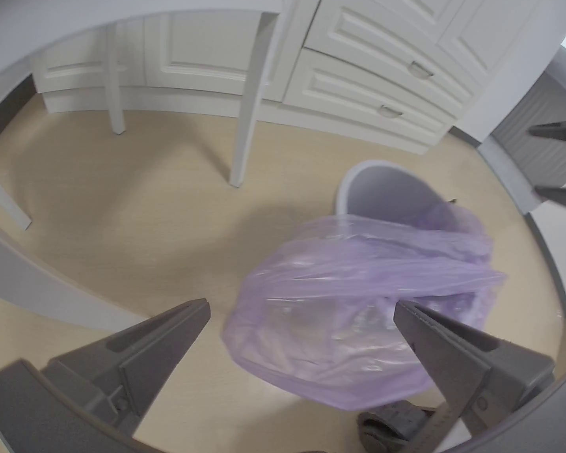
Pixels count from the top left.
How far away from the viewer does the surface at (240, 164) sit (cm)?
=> 40.1 centimeters.
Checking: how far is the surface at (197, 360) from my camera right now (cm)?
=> 27.9 centimeters.
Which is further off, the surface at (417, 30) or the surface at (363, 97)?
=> The surface at (363, 97).
